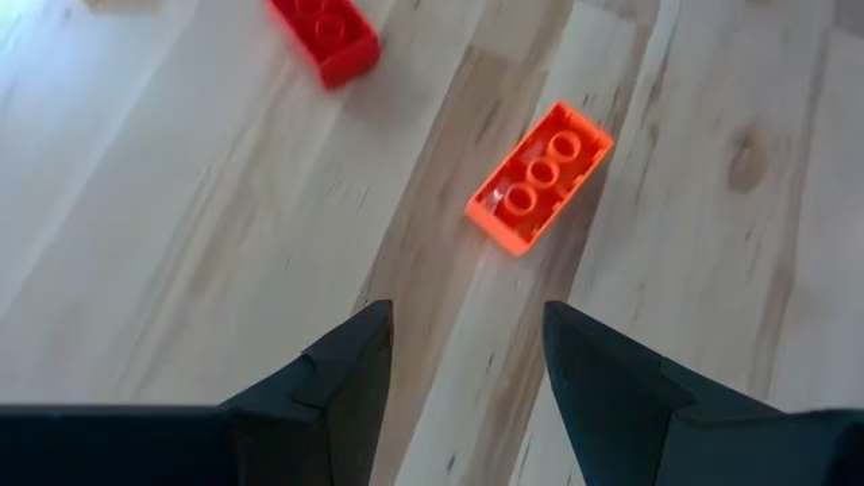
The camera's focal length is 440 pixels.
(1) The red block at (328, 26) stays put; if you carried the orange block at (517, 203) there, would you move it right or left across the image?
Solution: left
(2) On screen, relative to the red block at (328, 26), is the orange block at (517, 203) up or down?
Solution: down
